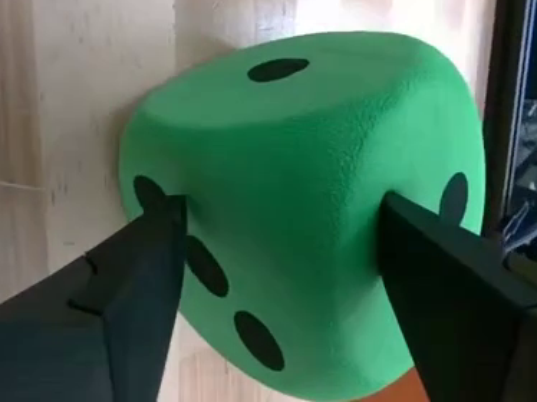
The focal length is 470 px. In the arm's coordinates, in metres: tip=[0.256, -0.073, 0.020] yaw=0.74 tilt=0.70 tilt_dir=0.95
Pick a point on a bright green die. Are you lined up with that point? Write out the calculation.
Bright green die: pixel (312, 195)
Where the gripper would land if it went straight down: (291, 221)
Offset right in the image ~ -0.011 m, ignoring height (the point only appears right of the landing spot because of the viewpoint)
Offset up in the image ~ 0.013 m
Image right, in the arm's axes = (cos(yaw), sin(yaw)) = (cos(0.74), sin(0.74)) = (0.738, 0.674)
Image up, in the arm's axes = (-sin(yaw), cos(yaw)) = (-0.674, 0.738)
Move = offset right * image right + offset up * image up = -0.011 * (0.738, 0.674) + 0.013 * (-0.674, 0.738) = (-0.017, 0.002) m
Target = tip + move = (0.256, -0.073) + (-0.017, 0.002) = (0.239, -0.071) m
Length of the move = sqrt((-0.017)**2 + 0.002**2) = 0.017 m
Lined up (within 0.02 m)? 0.017 < 0.02, so yes
